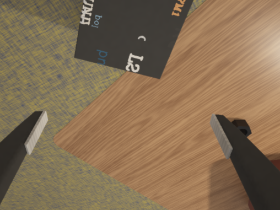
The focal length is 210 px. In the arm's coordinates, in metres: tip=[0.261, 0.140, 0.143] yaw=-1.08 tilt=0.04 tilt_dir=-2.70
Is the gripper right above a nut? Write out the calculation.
Nut: pixel (242, 125)
Going straight down, the gripper lands at: (130, 63)
Error right in the image ≈ 0.156 m
Error up in the image ≈ -0.118 m
Image right, in the arm's axes = (cos(yaw), sin(yaw)) = (cos(-1.08), sin(-1.08)) = (0.471, -0.882)
Image up, in the arm's axes = (-sin(yaw), cos(yaw)) = (0.882, 0.471)
Move = error right × image right + error up × image up = 0.156 × (0.471, -0.882) + (-0.118) × (0.882, 0.471) = (-0.031, -0.193) m
Target = tip + move = (0.261, 0.140) + (-0.031, -0.193) = (0.230, -0.053) m
Distance to move = √((-0.031)² + (-0.193)²) = 0.195 m
Lined up (within 0.02 m)? 0.195 ≥ 0.02, so no
